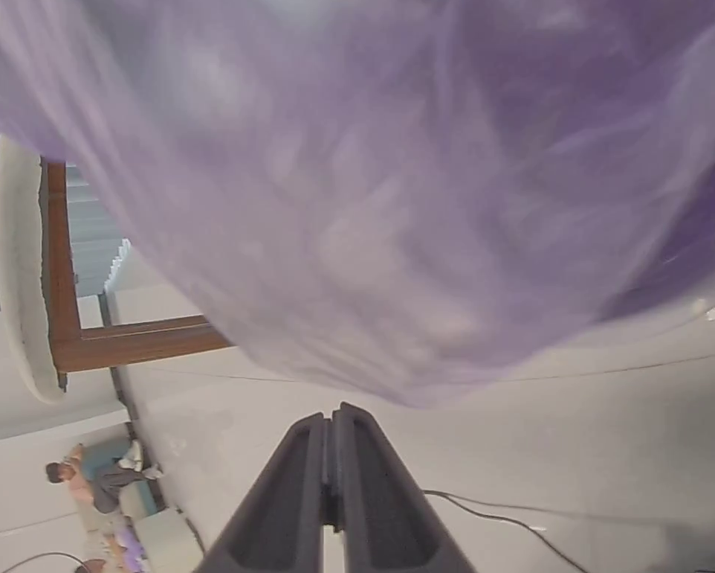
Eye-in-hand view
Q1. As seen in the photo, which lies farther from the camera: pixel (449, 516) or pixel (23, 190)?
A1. Looks like pixel (449, 516).

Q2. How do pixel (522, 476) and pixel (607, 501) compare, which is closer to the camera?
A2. Pixel (607, 501) is closer.

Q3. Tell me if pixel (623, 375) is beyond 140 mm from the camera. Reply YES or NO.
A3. YES

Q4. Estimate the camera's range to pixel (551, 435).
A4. Roughly 390 mm from the viewpoint.

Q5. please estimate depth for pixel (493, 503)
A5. 467 mm, roughly.

